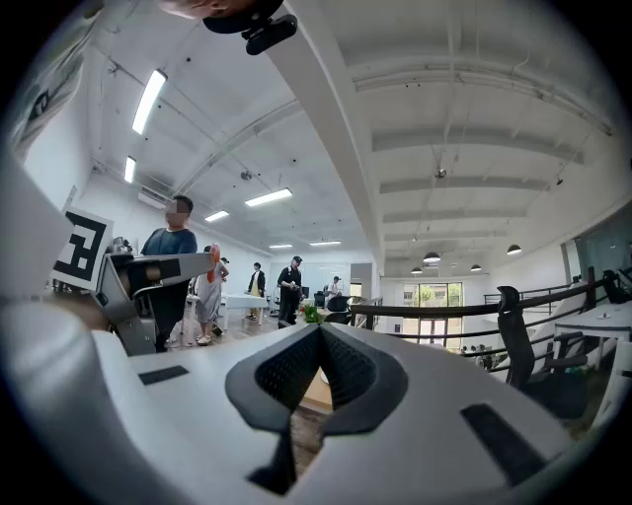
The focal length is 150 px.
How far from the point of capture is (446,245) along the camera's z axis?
5905 millimetres

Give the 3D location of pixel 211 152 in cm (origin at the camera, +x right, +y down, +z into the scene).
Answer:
(-223.3, -208.6, 241.7)

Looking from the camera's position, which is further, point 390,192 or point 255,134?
point 390,192

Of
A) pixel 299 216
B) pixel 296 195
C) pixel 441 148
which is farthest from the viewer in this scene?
pixel 299 216

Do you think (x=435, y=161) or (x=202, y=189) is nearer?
(x=435, y=161)

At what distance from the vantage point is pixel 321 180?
11.983ft

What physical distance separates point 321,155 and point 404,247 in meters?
6.128

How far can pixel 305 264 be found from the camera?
24.621 feet

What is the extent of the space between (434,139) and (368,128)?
1.286 metres

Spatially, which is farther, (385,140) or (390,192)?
(390,192)

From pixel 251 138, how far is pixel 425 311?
137.79 inches

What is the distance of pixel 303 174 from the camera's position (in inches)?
136.33

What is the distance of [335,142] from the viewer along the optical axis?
3.124 ft

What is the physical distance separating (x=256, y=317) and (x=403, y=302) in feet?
22.603

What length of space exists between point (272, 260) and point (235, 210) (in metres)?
3.383

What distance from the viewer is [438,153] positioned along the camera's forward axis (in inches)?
88.42

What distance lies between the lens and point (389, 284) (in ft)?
24.051

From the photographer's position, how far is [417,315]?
1104 millimetres

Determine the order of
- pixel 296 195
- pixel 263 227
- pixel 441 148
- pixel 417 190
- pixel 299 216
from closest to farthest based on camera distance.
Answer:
1. pixel 441 148
2. pixel 417 190
3. pixel 296 195
4. pixel 299 216
5. pixel 263 227

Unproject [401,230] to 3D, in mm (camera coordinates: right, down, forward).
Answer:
(3480, -863, 5707)

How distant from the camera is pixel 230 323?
370.4 cm

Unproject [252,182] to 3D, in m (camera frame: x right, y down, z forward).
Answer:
(-1.852, -1.933, 3.821)

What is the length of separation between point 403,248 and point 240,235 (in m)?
7.957
